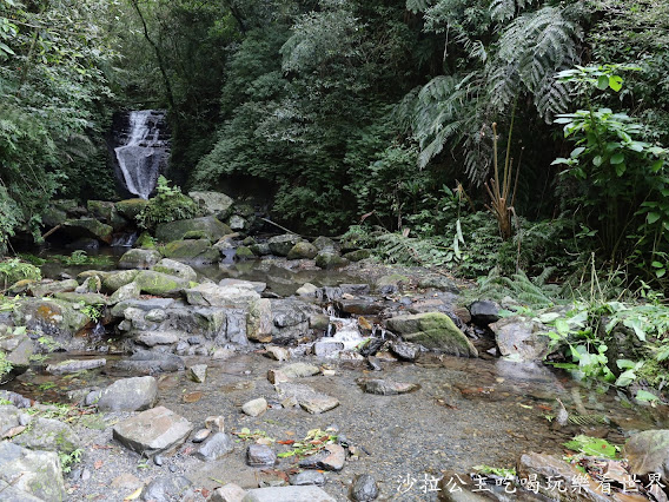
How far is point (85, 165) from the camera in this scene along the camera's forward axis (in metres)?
15.0

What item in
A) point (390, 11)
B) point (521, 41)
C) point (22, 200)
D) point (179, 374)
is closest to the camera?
point (179, 374)

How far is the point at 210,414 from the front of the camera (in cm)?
321

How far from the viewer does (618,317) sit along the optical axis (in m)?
3.53

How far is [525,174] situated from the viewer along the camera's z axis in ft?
24.0

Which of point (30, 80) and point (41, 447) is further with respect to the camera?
point (30, 80)

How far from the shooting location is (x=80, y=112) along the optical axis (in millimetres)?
7405

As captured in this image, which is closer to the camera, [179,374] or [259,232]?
[179,374]

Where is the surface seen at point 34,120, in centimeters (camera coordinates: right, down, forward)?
(-431, -187, 587)

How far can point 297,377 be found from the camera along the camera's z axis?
402 cm

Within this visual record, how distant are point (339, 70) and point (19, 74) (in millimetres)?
7112

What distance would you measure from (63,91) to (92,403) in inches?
245

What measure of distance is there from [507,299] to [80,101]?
9.30m

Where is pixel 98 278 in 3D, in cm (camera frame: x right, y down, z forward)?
(-354, 41, 614)

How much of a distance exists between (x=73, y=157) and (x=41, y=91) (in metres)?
7.87

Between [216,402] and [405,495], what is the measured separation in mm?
1784

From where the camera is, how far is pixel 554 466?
232 cm

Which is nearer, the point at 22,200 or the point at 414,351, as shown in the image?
the point at 414,351

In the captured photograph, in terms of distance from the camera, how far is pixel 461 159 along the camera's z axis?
8.69 metres

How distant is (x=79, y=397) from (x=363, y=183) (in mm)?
8106

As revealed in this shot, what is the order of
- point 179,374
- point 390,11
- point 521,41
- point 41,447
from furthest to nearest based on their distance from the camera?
1. point 390,11
2. point 521,41
3. point 179,374
4. point 41,447

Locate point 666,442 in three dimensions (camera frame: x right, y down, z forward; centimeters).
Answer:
(180, 104, 230)

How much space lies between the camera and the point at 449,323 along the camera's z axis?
4659mm
